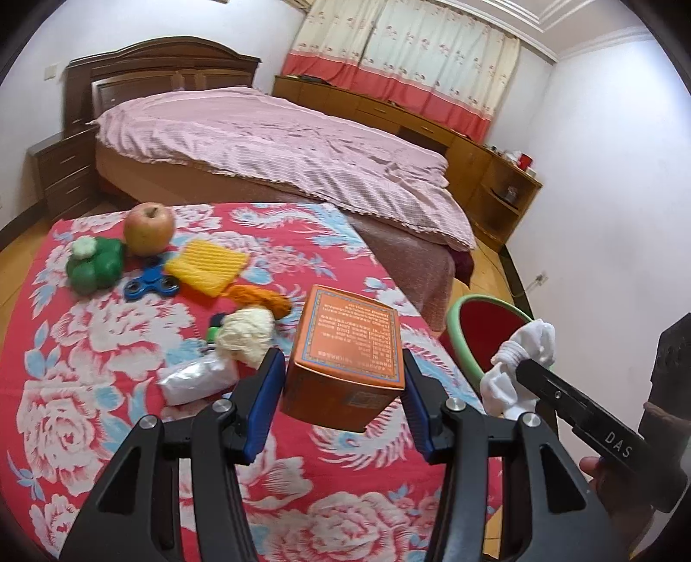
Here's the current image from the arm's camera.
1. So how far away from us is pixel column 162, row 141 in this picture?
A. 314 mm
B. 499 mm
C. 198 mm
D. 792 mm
D.
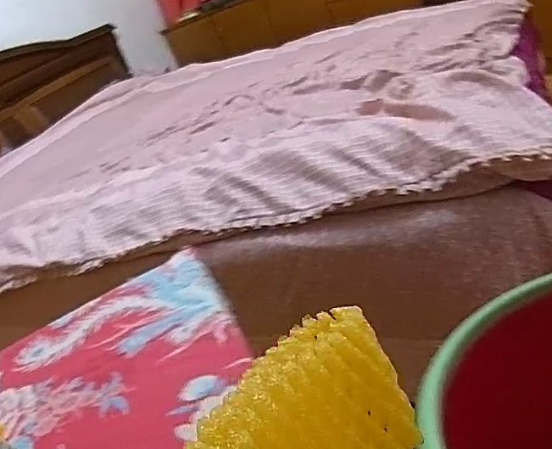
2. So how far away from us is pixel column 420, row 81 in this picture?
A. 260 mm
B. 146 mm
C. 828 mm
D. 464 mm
C.
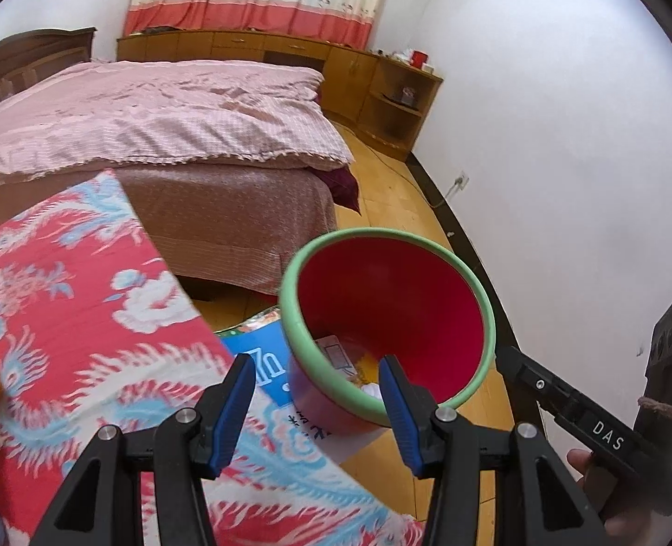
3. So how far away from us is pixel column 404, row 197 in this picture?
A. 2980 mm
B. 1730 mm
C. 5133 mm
B.
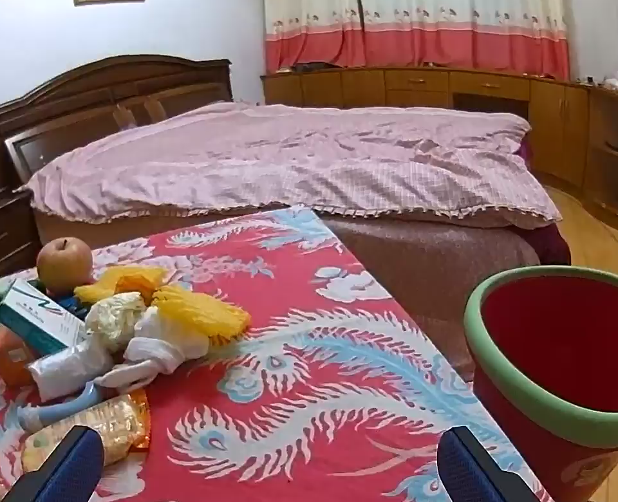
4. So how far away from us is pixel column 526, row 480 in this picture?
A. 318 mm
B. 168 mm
B.
